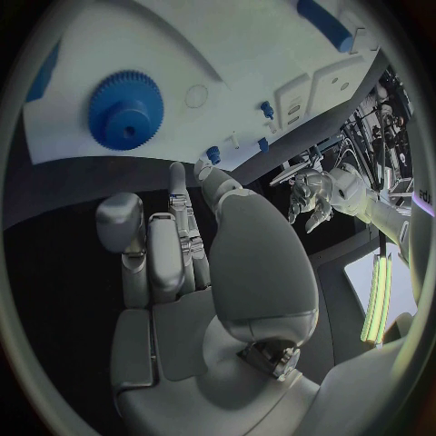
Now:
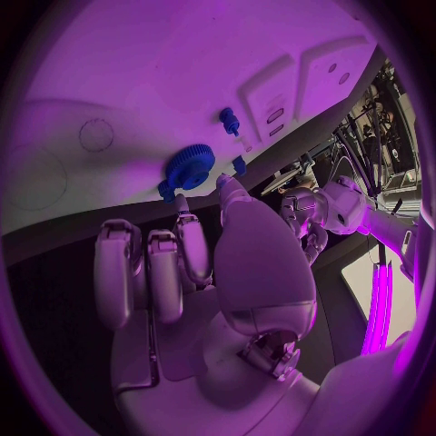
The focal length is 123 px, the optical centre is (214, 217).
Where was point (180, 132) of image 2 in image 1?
[237, 111]
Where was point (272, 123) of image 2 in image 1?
[291, 115]
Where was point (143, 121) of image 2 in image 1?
[223, 98]
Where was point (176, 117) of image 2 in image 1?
[239, 101]
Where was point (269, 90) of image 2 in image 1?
[293, 94]
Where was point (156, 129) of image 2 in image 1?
[227, 105]
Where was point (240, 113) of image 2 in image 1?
[273, 106]
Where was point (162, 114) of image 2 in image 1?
[233, 97]
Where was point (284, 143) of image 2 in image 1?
[297, 132]
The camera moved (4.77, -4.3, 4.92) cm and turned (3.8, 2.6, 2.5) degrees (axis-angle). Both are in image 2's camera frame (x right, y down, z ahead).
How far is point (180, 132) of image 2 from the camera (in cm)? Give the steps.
Match in image 1: (237, 111)
Lens distortion: too large to triangulate
Estimated depth ≈ 9.2 cm
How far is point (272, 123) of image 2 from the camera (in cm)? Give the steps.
Match in image 1: (291, 115)
Lens distortion: too large to triangulate
Estimated depth ≈ 12.8 cm
